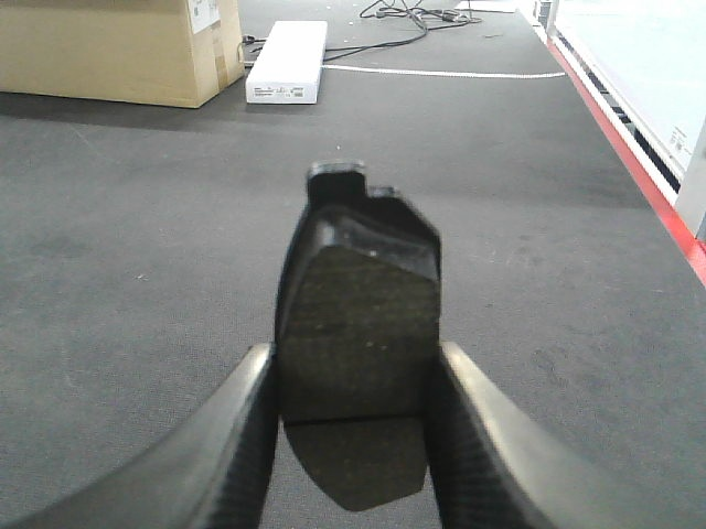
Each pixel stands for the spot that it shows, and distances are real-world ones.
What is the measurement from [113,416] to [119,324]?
4.51 inches

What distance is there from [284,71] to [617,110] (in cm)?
68.2

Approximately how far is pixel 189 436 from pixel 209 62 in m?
1.09

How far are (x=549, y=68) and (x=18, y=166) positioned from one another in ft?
3.71

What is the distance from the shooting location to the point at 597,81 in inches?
48.85

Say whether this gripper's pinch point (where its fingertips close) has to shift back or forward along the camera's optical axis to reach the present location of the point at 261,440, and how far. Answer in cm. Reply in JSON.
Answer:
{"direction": "back", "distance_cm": 2.1}

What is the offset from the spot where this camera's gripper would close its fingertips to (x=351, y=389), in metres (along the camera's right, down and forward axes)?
(0.000, 0.002, 0.002)

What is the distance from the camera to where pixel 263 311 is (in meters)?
0.55

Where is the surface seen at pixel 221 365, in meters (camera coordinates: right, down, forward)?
(-0.117, 0.105, 0.489)

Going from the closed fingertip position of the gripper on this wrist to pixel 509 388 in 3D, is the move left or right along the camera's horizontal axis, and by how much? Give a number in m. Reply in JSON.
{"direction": "right", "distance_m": 0.133}

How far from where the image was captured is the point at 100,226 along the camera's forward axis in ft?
2.26

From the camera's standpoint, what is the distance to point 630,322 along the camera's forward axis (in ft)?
1.78

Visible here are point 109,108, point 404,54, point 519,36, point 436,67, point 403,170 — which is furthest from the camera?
point 519,36

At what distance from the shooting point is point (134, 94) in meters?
1.06

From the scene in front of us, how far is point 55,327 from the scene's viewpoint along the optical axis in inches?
20.85

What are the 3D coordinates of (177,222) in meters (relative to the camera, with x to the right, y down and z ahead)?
(-0.224, -0.032, 0.700)

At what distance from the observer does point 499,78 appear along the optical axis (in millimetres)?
1255

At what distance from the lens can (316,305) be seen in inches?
4.48

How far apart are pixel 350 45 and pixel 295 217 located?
963 millimetres

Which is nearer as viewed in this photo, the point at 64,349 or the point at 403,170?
the point at 64,349

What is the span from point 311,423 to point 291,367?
18 millimetres

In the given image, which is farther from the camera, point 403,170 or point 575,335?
point 403,170

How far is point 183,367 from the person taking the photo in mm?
487

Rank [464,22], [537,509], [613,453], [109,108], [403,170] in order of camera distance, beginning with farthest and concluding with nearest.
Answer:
[464,22] > [109,108] > [403,170] > [613,453] > [537,509]

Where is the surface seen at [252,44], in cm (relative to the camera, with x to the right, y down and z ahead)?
(-27.4, -55.4, 150.0)

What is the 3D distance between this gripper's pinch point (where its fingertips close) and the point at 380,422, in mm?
15
